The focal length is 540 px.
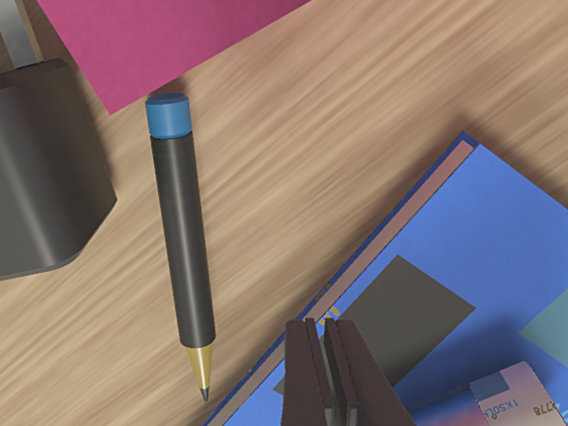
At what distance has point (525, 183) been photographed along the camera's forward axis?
0.144 meters

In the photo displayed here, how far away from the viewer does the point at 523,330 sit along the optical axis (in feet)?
0.529

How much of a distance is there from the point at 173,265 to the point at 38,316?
0.187ft

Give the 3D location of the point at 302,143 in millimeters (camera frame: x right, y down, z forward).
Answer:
(5, -20, 153)

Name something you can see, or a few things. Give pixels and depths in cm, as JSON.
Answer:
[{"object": "marker", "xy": [183, 227], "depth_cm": 15.0}]

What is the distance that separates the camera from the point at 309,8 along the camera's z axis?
139mm

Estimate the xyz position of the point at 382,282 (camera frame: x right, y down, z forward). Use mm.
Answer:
(28, 19, 154)

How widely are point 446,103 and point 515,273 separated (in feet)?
0.165

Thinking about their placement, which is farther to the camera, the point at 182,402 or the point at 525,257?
the point at 182,402

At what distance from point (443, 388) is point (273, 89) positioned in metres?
0.104

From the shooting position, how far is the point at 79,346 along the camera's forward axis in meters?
0.179

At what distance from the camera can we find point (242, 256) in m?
0.166

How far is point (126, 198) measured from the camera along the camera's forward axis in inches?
6.23

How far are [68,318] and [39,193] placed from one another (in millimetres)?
76

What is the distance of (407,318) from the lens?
0.159m

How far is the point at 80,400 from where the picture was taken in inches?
7.41
